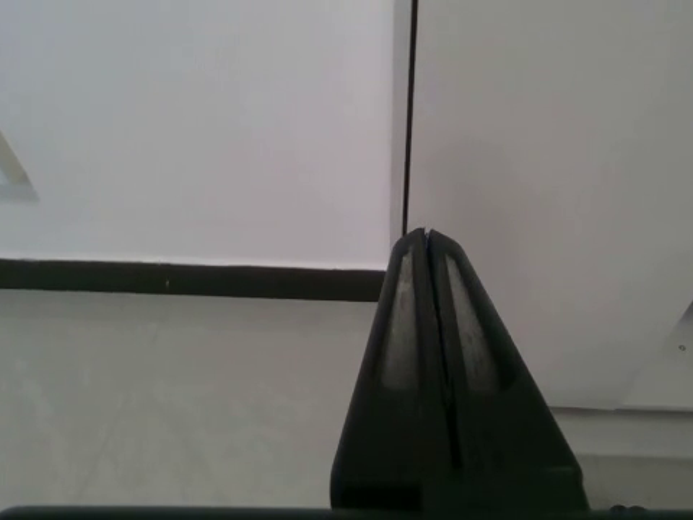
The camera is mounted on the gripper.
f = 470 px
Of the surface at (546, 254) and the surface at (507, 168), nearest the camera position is the surface at (507, 168).
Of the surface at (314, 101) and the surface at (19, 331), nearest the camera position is the surface at (314, 101).
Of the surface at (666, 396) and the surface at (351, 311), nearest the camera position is the surface at (666, 396).
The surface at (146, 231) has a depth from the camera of 82.9 cm.
